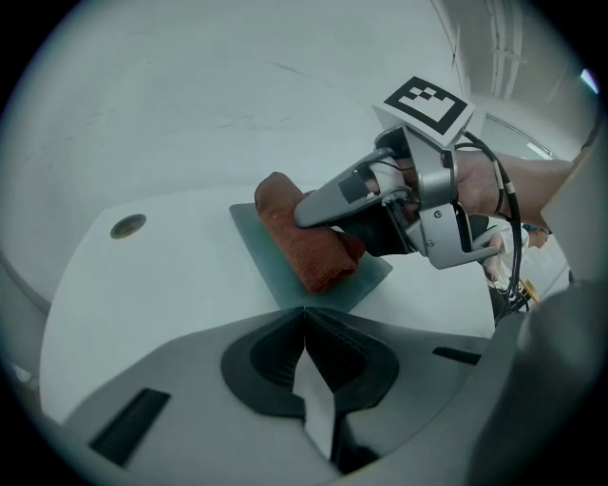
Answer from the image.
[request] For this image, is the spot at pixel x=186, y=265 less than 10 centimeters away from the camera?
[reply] No.
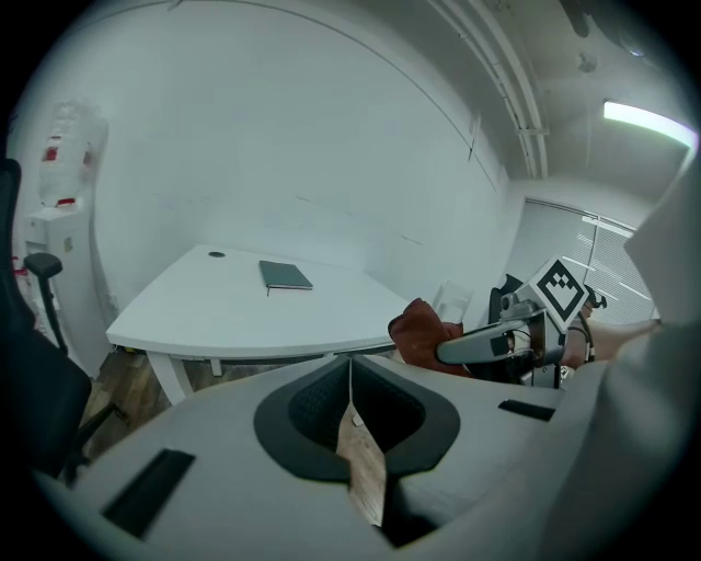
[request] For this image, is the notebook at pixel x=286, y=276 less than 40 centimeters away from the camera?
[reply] No.
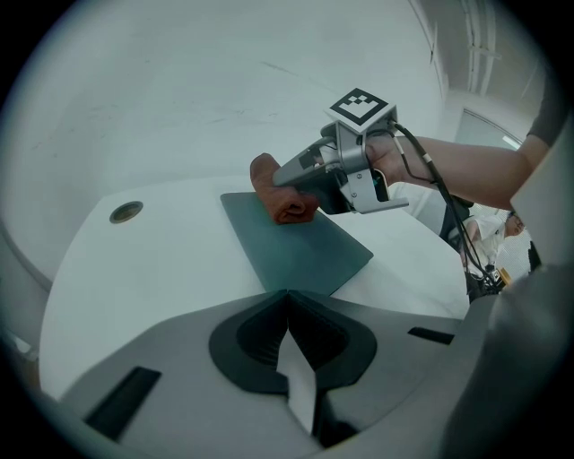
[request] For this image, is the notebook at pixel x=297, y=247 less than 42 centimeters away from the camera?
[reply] Yes.
